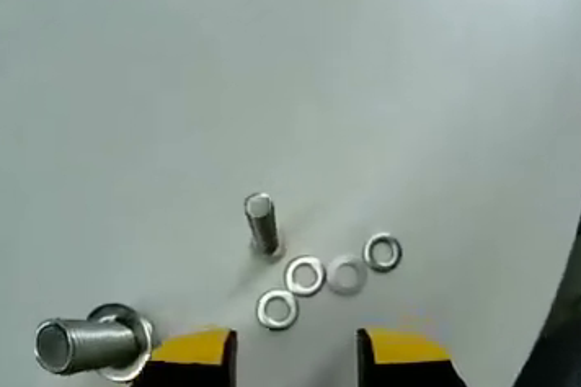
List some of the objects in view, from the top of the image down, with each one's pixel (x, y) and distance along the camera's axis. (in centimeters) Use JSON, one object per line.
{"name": "large silver bolt", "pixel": [266, 240], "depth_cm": 13.8}
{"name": "silver metal washer", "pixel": [335, 283], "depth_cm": 16.0}
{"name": "silver metal washer", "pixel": [288, 298], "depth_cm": 15.7}
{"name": "silver metal washer", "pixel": [141, 327], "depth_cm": 13.5}
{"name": "large silver bolt", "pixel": [115, 340], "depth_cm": 11.5}

